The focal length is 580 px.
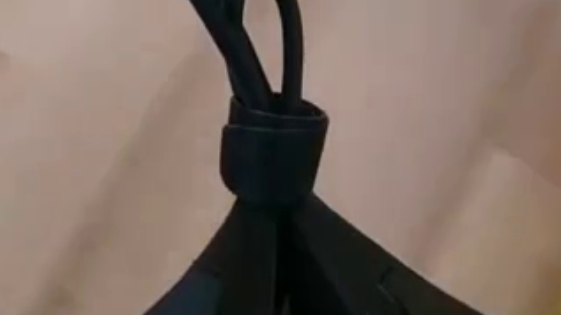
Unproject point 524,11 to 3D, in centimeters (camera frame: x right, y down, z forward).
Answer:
(11.5, -6.9, 27.7)

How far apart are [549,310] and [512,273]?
0.079 ft

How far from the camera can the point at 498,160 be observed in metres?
0.271

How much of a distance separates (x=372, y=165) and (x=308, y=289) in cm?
18.0

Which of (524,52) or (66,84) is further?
(524,52)

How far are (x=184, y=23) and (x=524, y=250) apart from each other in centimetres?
18.4

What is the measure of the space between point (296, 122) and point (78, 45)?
0.554 feet

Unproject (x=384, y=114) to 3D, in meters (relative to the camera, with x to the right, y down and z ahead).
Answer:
(0.046, -0.020, 0.261)

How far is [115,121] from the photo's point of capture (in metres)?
0.237

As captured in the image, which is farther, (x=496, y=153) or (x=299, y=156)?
(x=496, y=153)

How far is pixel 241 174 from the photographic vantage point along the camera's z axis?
0.099m

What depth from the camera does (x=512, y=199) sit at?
0.892 feet

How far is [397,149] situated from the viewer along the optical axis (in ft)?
0.858

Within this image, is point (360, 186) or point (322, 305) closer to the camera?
point (322, 305)

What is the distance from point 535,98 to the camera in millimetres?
276

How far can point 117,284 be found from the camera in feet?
0.773

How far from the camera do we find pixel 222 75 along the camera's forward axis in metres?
0.247

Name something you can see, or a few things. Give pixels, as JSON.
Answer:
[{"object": "wrap band", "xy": [275, 144]}, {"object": "bundled black USB cable", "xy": [252, 11]}]
